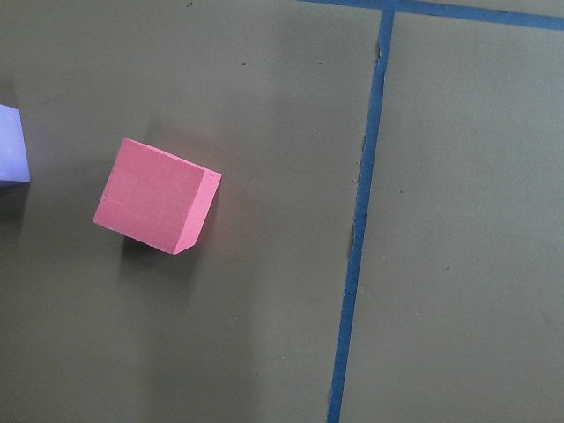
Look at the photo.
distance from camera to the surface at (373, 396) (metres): 0.335
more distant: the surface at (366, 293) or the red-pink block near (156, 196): surface at (366, 293)
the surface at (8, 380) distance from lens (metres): 0.343
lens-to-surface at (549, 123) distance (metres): 0.322
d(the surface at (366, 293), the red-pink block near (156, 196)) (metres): 0.181
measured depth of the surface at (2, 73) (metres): 0.334
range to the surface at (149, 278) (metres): 0.337
